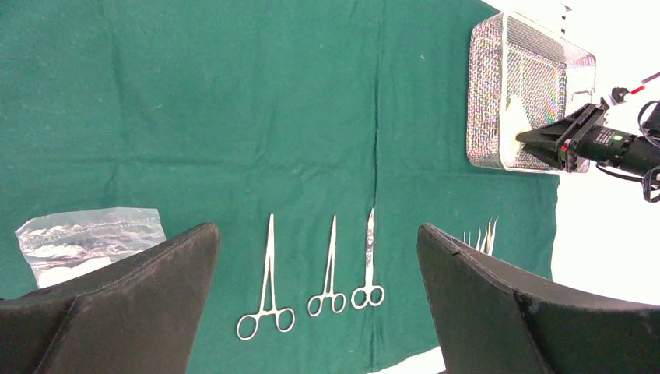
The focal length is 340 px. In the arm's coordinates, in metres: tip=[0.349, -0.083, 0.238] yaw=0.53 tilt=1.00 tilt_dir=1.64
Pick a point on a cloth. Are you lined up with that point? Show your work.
Cloth: at (226, 112)
Going straight down, the gripper lands at: (198, 201)
Gap right in the image ≈ 0.027 m
Gap up in the image ≈ 0.091 m
Image right, in the arm's axes = (cos(yaw), sin(yaw)) = (cos(0.53), sin(0.53)) = (0.863, 0.506)
Image up, in the arm's axes = (-sin(yaw), cos(yaw)) = (-0.506, 0.863)
Move = gap right * image right + gap up * image up = 0.027 * (0.863, 0.506) + 0.091 * (-0.506, 0.863) = (-0.023, 0.092) m
New position = tip + move = (0.349, -0.083) + (-0.023, 0.092) = (0.326, 0.009) m
Length of the move = sqrt((-0.023)^2 + 0.092^2) = 0.095 m
Lined up (within 0.02 m)? 0.095 >= 0.02, so no
